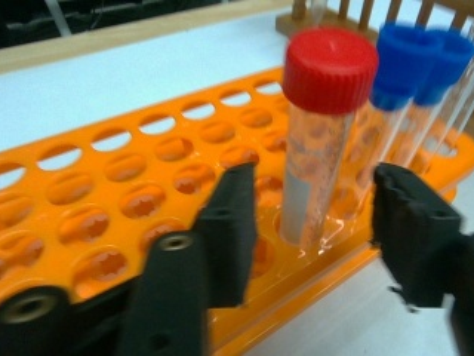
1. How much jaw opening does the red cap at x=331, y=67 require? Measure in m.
about 0.019 m
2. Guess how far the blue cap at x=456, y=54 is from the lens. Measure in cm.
about 8.8 cm
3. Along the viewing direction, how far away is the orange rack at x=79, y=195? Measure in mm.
about 132 mm
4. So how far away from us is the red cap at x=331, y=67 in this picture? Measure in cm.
about 6.4 cm
